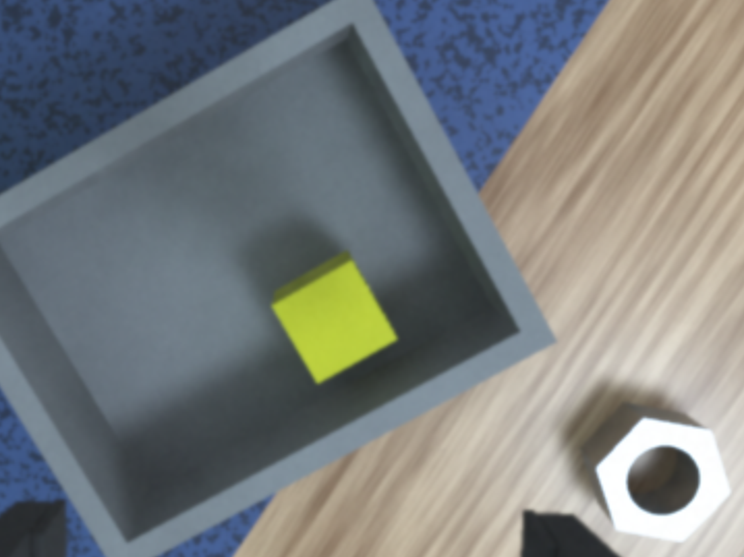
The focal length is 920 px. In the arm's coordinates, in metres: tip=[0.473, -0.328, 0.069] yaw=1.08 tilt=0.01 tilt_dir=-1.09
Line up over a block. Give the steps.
Block: pixel (332, 315)
Spot straight below the gripper: (298, 386)
Error right in the picture: about 0.009 m
Error up in the picture: about 0.026 m
Picture right, in the arm's axes = (cos(yaw), sin(yaw)) = (cos(1.08), sin(1.08)) = (0.471, 0.882)
Picture up, in the arm's axes = (-sin(yaw), cos(yaw)) = (-0.882, 0.471)
Move = error right * picture right + error up * picture up = 0.009 * (0.471, 0.882) + 0.026 * (-0.882, 0.471) = (-0.019, 0.020) m
New position = tip + move = (0.473, -0.328) + (-0.019, 0.020) = (0.454, -0.308) m
Length of the move = sqrt((-0.019)^2 + 0.020^2) = 0.028 m
Lined up before the move (within 0.02 m)? 0.028 >= 0.02, so no
